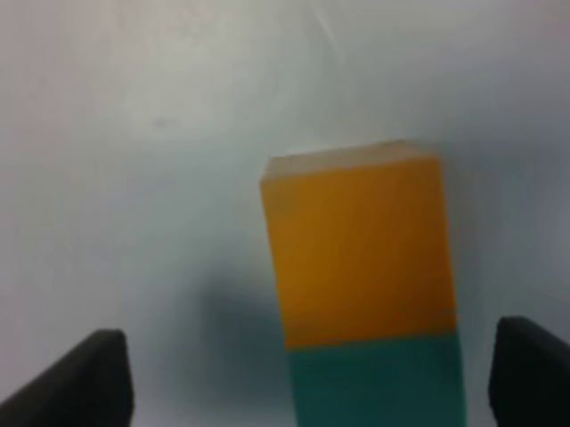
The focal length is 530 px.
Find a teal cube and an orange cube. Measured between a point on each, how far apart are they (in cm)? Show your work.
Teal cube: pixel (378, 387), depth ≈ 11.4 cm
Orange cube: pixel (361, 249), depth ≈ 11.0 cm
Difference in the image plane ≈ 3.0 cm
Depth difference = 11.4 − 11.0 = 0.4 cm
Straight-line distance = √(difference in the image plane² + depth difference²) = √(3.0² + 0.4²) = 3.0 cm
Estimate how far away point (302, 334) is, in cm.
11.3
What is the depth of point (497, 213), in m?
0.154
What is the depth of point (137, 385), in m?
0.167
